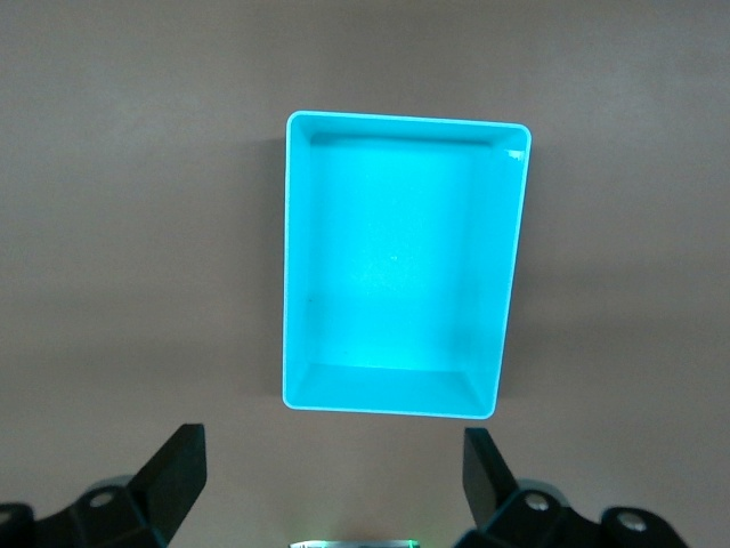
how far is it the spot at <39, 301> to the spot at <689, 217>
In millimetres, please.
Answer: 826 millimetres
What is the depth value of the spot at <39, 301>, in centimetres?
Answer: 56.6 centimetres
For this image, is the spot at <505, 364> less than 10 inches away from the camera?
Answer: no
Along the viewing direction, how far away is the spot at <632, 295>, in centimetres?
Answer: 55.5 centimetres
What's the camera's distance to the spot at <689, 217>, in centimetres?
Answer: 53.4 centimetres
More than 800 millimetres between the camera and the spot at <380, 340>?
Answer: no
